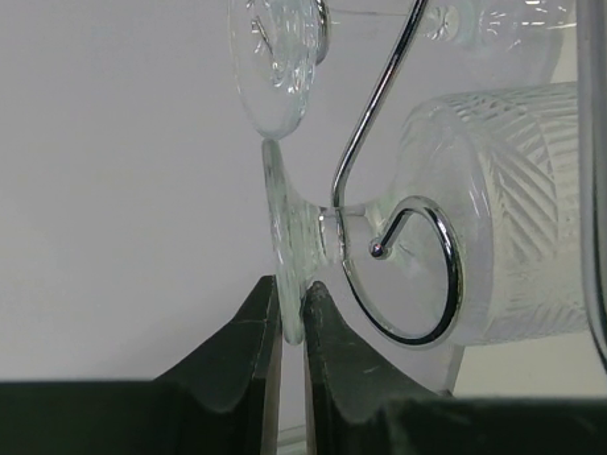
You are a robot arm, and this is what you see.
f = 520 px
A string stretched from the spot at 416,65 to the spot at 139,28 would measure 24.9 centimetres.
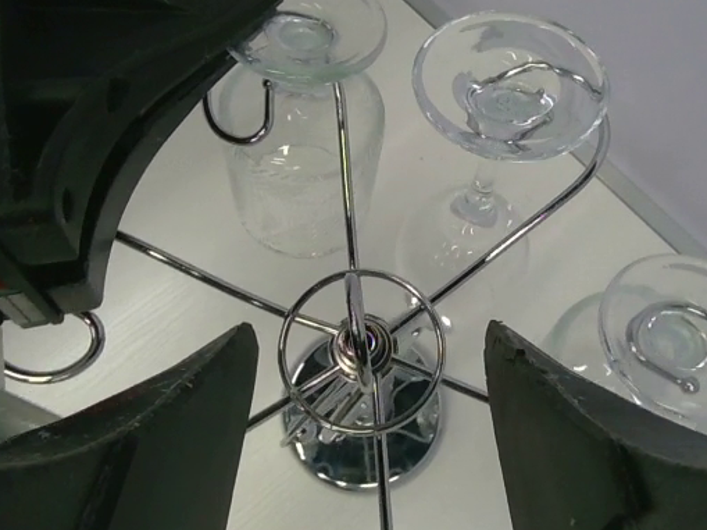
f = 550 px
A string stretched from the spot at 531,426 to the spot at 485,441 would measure 40.4 centimetres.
